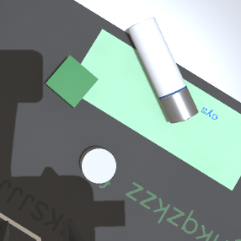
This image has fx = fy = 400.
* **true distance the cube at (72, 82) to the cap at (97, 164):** 2 inches
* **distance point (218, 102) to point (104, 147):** 3 inches
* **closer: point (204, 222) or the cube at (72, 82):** The cube at (72, 82)
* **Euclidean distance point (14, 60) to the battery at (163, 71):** 4 inches
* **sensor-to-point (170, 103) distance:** 10 inches
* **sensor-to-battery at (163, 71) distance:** 10 inches
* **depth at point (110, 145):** 10 inches
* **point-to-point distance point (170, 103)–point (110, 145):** 2 inches
